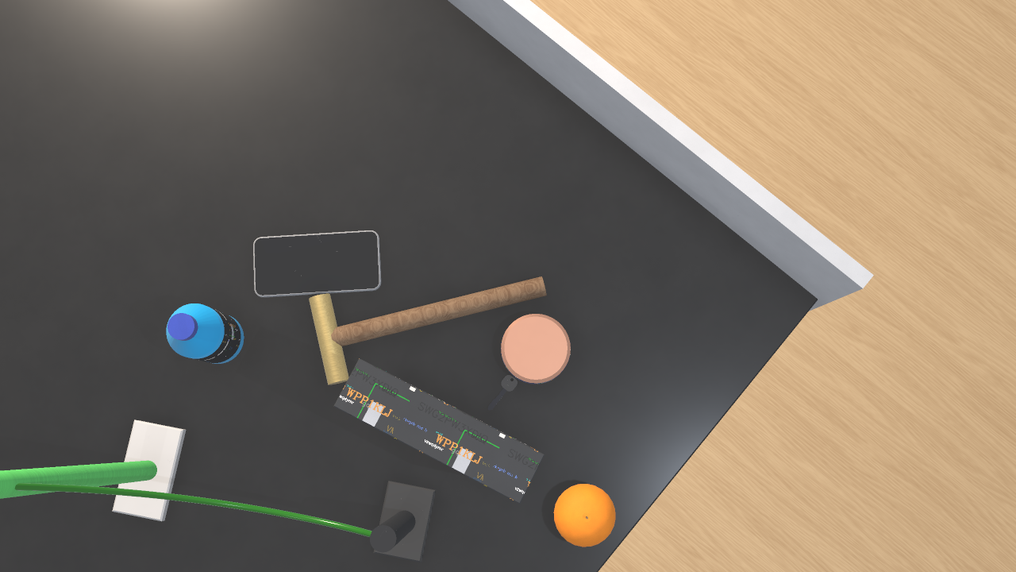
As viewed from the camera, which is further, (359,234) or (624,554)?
(624,554)

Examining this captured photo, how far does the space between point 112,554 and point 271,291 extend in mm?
372

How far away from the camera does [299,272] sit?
1316mm

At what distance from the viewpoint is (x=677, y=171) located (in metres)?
1.292

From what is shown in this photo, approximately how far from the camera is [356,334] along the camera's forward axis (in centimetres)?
128.7

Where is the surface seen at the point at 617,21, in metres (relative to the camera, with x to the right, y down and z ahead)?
(0.230, -0.557, 2.209)

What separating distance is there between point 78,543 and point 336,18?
73.4 cm

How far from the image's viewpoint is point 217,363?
130.0 cm

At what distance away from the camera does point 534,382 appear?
1271 millimetres

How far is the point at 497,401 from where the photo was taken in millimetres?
1297

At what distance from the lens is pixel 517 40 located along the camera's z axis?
4.296 ft

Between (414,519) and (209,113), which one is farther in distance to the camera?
(209,113)

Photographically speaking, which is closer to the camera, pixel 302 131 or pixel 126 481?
pixel 126 481

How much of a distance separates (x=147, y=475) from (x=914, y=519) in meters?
1.496

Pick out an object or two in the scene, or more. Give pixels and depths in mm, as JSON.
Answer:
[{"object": "box", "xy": [440, 430], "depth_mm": 994}, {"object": "bottle", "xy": [204, 334], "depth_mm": 1189}]

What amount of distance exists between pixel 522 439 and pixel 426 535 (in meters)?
0.163

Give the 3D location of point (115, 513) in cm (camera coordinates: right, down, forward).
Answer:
(-48.1, 27.9, 128.3)

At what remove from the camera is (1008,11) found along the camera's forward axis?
2208 millimetres
